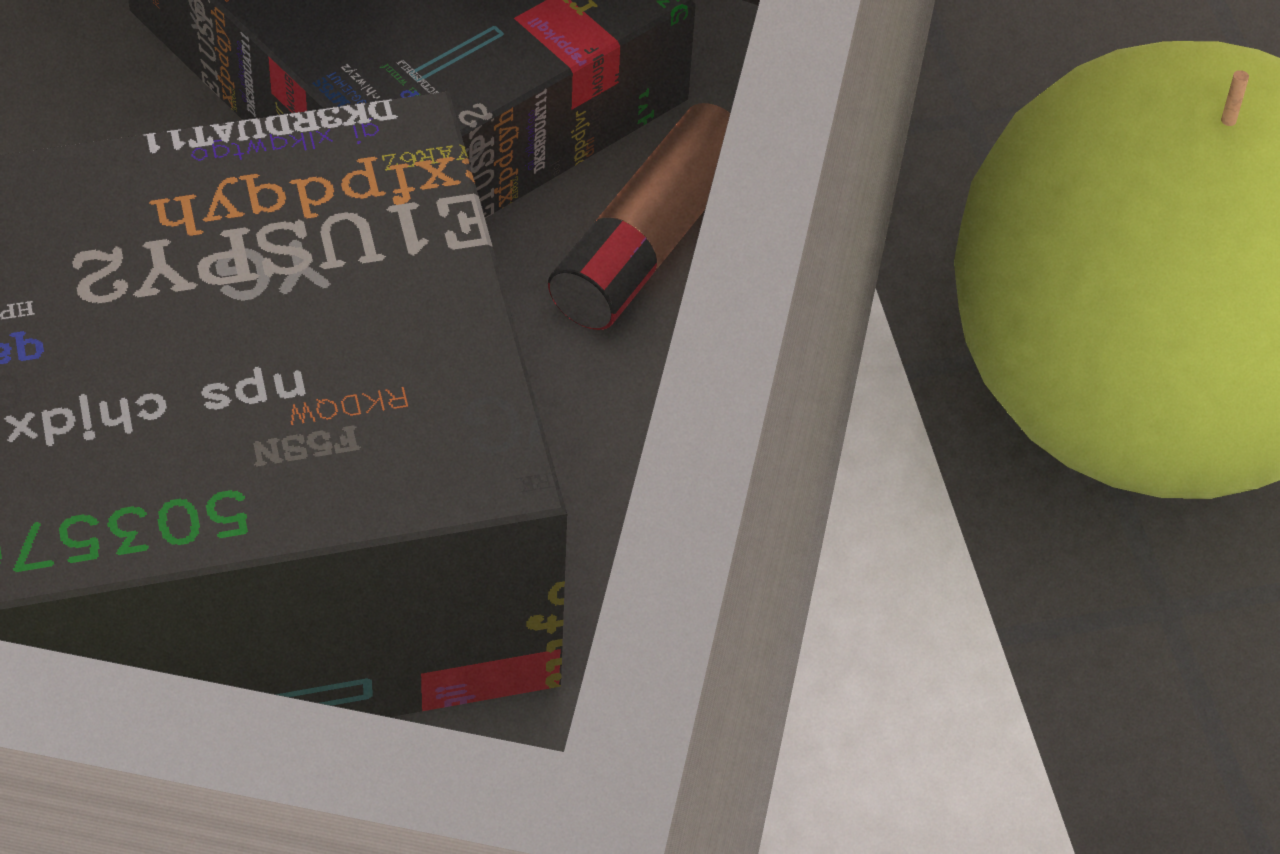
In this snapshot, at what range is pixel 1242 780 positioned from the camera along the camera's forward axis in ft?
1.598

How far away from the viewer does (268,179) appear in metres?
0.488

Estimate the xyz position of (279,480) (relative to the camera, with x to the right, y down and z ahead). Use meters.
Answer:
(-0.055, 0.008, 0.450)

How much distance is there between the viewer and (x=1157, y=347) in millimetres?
473

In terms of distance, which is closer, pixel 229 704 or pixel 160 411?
pixel 229 704

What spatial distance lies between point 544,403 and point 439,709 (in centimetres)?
6.7

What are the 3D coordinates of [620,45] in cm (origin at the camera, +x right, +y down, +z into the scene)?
(-0.4, -7.0, 54.4)

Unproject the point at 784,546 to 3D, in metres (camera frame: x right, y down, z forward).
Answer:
(0.017, 0.014, 0.342)

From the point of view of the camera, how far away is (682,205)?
0.540m

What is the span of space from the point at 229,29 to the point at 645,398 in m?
0.105

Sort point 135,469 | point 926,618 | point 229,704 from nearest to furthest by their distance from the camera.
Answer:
point 229,704
point 135,469
point 926,618

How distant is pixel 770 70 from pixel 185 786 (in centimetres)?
9.0

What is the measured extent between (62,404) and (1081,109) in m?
0.172

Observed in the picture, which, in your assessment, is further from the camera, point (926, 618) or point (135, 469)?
point (926, 618)

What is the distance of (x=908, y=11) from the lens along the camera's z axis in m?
0.434

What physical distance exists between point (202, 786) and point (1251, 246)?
28.5 centimetres

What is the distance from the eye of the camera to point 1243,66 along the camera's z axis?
490 mm

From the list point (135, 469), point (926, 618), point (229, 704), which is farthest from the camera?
point (926, 618)

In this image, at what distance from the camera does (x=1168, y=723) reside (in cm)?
49.3

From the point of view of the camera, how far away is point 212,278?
474 mm

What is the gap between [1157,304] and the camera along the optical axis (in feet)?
1.545

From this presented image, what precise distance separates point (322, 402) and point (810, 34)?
0.198 m

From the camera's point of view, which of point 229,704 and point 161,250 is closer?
point 229,704
